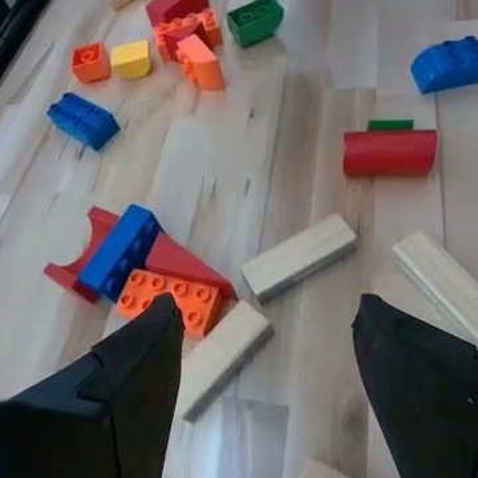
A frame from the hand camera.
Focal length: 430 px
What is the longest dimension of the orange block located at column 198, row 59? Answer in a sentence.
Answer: Along its longest axis, the orange block located at column 198, row 59 measures 5.2 cm.
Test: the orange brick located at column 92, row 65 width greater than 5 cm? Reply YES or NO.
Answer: NO
